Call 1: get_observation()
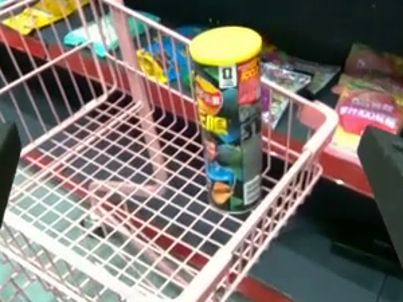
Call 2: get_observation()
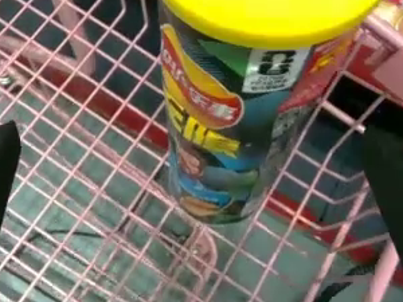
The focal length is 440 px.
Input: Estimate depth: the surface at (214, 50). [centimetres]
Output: 13.0cm
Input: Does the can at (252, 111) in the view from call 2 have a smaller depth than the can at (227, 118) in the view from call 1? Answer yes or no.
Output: yes
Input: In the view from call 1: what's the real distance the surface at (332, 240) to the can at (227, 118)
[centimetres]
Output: 70.0cm
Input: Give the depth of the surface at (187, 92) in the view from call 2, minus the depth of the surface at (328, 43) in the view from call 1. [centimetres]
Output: -79.5cm
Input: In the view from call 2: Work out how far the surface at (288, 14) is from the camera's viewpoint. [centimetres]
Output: 11.9cm
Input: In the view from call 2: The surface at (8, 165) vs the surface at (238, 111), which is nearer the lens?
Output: the surface at (8, 165)
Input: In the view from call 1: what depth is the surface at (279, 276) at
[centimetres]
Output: 101.0cm
